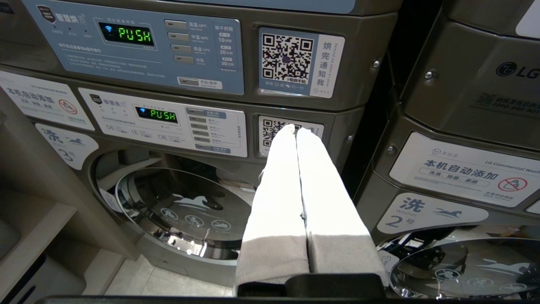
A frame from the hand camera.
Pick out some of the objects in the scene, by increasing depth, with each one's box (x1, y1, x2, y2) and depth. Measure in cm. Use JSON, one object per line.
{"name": "gray washing machine", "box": [400, 0, 540, 151], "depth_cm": 30.0}
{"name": "gray washing machine", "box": [0, 0, 401, 111], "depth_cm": 32.7}
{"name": "gray stacked dryer", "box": [0, 0, 401, 285], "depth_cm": 43.1}
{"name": "gray stacked dryer", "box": [354, 0, 540, 299], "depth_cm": 45.0}
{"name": "gray washing machine", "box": [355, 104, 540, 299], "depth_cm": 48.9}
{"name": "gray washing machine", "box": [0, 66, 363, 286], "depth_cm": 62.3}
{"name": "beige wooden shelf", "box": [0, 190, 76, 302], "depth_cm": 85.4}
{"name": "gray storage bin", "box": [2, 254, 86, 304], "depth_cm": 89.9}

